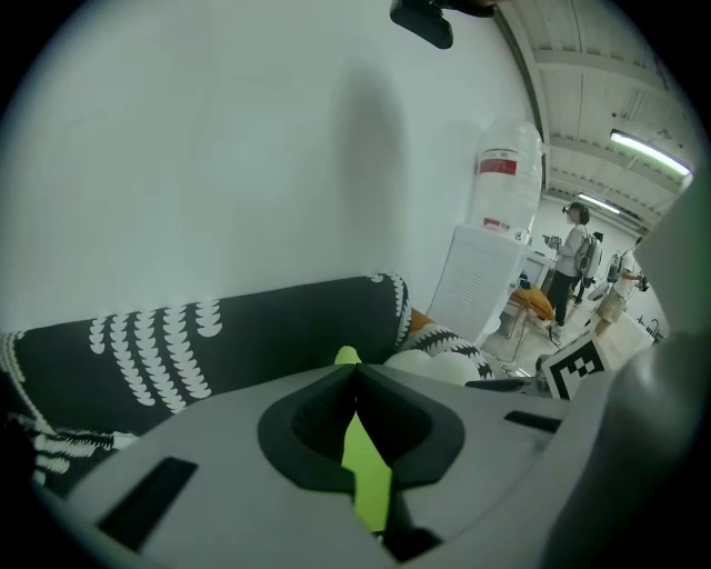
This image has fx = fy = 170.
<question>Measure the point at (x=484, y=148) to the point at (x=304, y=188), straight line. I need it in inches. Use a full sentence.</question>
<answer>The actual distance between the point at (x=484, y=148) and the point at (x=304, y=188) is close to 30.4 inches.</answer>
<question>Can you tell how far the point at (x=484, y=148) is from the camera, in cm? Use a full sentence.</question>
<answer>The depth of the point at (x=484, y=148) is 48.6 centimeters.</answer>
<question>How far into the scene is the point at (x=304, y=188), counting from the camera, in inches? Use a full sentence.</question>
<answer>In this image, the depth of the point at (x=304, y=188) is roughly 11.7 inches.</answer>
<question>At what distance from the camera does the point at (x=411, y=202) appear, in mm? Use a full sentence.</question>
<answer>Seen from the camera, the point at (x=411, y=202) lies at a depth of 459 millimeters.</answer>
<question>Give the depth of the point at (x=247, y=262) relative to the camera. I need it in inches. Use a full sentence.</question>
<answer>Seen from the camera, the point at (x=247, y=262) lies at a depth of 11.7 inches.</answer>
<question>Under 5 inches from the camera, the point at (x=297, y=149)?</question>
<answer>No.</answer>
